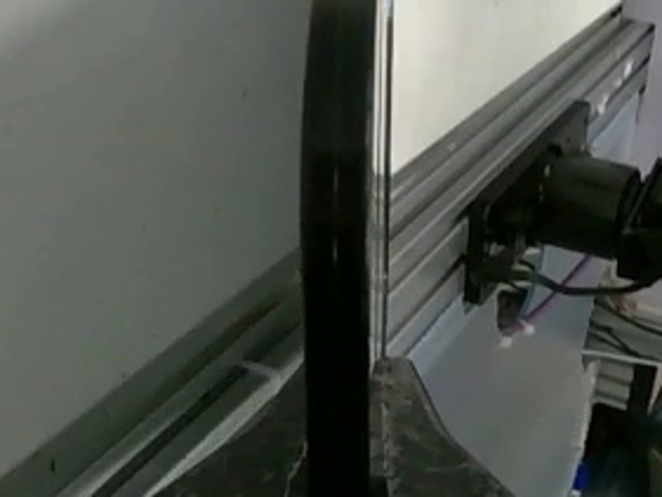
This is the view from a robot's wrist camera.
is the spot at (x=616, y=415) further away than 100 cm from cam Yes
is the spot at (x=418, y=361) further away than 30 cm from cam Yes
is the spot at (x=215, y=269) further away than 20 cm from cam Yes
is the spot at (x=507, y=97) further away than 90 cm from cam No
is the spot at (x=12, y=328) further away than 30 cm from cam No
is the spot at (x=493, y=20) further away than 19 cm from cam Yes
